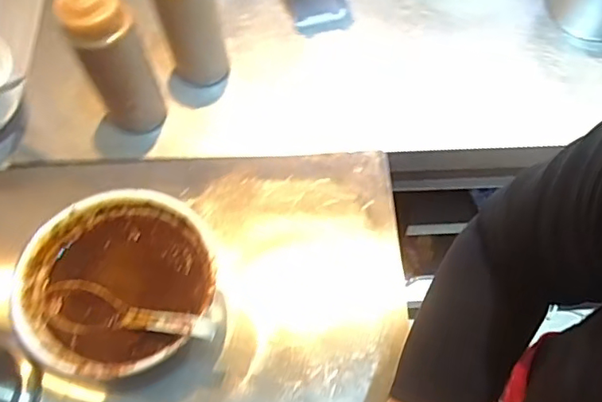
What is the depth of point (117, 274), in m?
0.489
